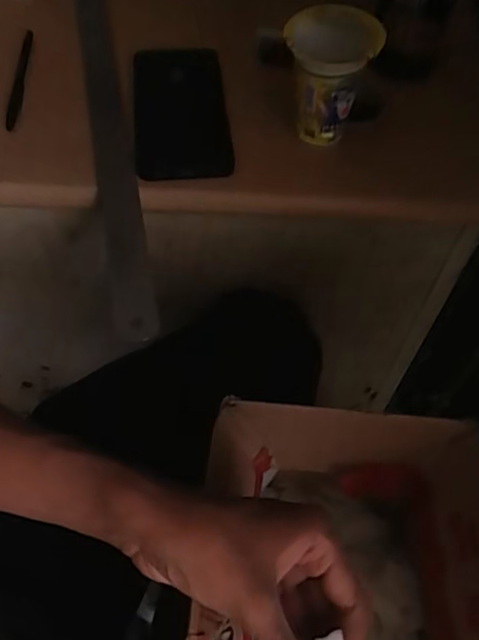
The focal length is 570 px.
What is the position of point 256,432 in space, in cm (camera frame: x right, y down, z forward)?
(1.2, 7.9, 39.1)

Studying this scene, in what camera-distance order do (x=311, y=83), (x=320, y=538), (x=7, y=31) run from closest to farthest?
(x=320, y=538)
(x=311, y=83)
(x=7, y=31)

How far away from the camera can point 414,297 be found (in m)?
0.572

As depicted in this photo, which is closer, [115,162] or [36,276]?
[115,162]

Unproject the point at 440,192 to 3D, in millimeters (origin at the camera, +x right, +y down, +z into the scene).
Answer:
(159, -100, 462)

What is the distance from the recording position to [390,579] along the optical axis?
44.9cm

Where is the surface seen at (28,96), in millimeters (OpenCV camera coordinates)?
(-188, -198, 510)

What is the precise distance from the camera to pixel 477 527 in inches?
13.84

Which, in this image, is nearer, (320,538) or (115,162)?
(320,538)

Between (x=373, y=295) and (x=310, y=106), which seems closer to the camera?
(x=310, y=106)

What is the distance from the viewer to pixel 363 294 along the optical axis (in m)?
0.579

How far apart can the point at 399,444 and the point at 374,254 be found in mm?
202

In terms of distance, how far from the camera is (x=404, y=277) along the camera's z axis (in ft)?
1.812

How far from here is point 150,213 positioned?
18.20 inches

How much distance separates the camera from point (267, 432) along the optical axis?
15.54 inches

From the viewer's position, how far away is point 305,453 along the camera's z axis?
411 mm

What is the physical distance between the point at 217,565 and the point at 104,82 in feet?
1.317

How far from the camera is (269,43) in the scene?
0.551 meters

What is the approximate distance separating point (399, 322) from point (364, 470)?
8.92 inches

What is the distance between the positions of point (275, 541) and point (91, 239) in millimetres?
338

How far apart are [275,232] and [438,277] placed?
0.548 ft

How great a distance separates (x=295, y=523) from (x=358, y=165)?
0.321m

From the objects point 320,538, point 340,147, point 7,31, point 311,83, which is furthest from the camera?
point 7,31
